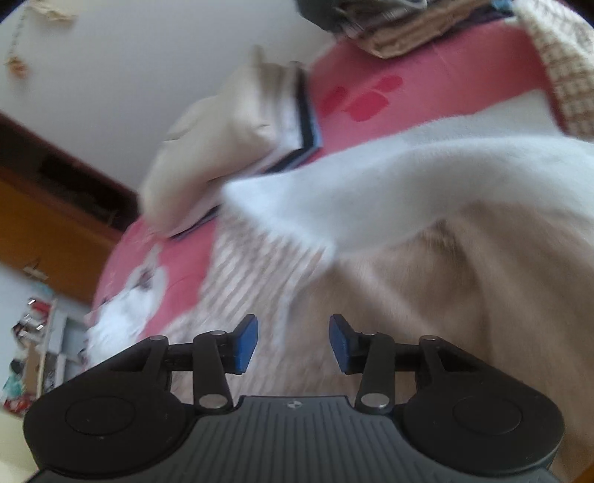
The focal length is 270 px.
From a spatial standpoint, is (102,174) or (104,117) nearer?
(104,117)

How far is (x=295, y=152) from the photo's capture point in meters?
0.264

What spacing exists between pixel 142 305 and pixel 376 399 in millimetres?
425

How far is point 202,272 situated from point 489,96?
1.125 ft

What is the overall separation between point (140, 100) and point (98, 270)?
1313 millimetres

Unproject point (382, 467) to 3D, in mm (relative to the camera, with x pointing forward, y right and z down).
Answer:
(38, 16, 40)

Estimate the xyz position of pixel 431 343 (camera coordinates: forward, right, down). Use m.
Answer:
(0.078, 0.044, 0.029)

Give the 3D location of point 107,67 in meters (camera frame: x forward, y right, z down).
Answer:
(0.841, -0.874, -0.872)

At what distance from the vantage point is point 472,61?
16.6 cm

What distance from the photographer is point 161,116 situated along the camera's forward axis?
114.5 centimetres

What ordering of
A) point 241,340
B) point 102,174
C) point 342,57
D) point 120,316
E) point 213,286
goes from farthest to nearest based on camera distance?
point 102,174 → point 120,316 → point 342,57 → point 213,286 → point 241,340

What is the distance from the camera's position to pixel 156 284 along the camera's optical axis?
0.408 metres

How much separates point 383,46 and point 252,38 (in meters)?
0.980

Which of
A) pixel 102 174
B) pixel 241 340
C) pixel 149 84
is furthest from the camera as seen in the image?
pixel 102 174

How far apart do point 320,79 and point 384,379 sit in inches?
14.79

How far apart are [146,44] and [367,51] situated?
1.144 meters

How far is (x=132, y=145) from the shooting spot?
126.7 cm

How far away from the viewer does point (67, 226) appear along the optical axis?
5.313 ft

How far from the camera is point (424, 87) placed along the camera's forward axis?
197 mm

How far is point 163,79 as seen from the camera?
3.199 ft

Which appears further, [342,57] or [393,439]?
[342,57]

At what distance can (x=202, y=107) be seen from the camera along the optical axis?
1.188 feet
